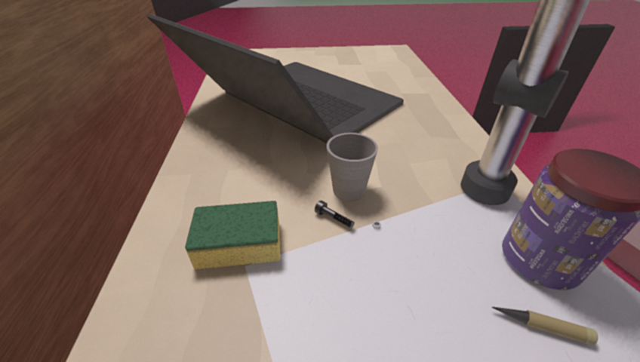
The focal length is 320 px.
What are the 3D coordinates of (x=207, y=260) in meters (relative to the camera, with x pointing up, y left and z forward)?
(-0.089, 0.126, 0.360)

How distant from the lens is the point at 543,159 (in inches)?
61.58

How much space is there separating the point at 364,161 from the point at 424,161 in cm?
17.4

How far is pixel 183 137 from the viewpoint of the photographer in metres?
0.586

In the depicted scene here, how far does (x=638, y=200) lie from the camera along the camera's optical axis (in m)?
0.265

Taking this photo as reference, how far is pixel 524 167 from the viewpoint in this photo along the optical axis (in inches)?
59.59

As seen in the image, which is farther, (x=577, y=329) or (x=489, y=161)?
(x=489, y=161)

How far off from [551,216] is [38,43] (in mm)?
705

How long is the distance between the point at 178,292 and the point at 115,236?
0.401 meters

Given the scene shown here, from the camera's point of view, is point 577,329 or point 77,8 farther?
point 77,8

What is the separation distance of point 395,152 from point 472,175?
139 millimetres

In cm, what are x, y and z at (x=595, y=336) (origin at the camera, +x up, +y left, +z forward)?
(-14.4, -25.5, 29.7)

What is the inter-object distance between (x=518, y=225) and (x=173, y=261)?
1.290 ft

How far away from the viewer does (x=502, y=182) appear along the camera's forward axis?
0.433 meters

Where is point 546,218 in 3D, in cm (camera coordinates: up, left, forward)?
(-3.6, -21.9, 31.1)

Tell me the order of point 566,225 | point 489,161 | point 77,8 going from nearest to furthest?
point 566,225
point 489,161
point 77,8

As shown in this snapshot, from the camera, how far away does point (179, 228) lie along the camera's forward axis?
1.370 feet

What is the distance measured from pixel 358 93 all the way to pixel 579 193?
0.485 metres

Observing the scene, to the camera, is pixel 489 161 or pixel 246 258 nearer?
pixel 246 258

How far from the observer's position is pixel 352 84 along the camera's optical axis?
739 millimetres

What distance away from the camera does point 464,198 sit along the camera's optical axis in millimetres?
460

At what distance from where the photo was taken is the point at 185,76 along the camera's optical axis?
92.85 inches

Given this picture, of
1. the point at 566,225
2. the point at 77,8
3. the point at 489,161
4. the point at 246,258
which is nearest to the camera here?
the point at 566,225
